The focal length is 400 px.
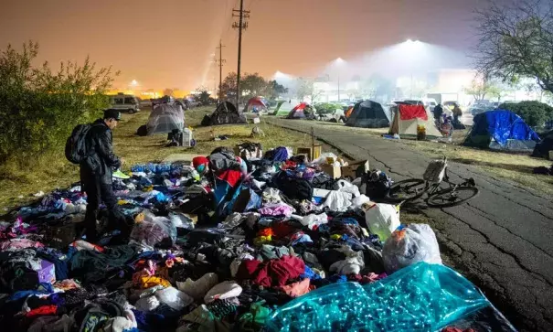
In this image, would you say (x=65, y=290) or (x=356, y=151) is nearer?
(x=65, y=290)

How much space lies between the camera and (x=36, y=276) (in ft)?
13.5

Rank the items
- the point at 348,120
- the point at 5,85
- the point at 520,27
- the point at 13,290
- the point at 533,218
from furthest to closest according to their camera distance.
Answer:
1. the point at 348,120
2. the point at 520,27
3. the point at 5,85
4. the point at 533,218
5. the point at 13,290

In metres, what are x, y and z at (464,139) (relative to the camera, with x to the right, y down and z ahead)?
(8.34, -1.17, 17.61)

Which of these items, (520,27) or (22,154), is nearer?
(22,154)

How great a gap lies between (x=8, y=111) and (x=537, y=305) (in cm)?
1184

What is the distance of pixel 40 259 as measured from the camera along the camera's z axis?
177 inches

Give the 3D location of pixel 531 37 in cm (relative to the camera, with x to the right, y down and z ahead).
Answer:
(1173, -593, 1828)

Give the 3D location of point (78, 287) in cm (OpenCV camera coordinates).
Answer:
(-211, 130, 423)

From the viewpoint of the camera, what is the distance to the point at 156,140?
18.2 metres

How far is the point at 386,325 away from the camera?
123 inches

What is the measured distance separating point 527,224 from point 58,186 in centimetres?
981

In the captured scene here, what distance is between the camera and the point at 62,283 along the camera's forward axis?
430cm

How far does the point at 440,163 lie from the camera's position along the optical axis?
7.62m

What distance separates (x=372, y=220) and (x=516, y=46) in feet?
58.1

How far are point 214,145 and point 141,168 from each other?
17.9 feet

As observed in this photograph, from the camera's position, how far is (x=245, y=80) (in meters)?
70.9

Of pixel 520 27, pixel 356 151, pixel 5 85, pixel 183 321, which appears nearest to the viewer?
pixel 183 321

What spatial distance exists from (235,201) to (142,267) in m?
2.39

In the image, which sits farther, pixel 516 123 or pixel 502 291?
pixel 516 123

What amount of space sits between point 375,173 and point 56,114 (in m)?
8.71

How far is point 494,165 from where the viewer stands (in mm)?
12117

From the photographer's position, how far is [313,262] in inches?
187
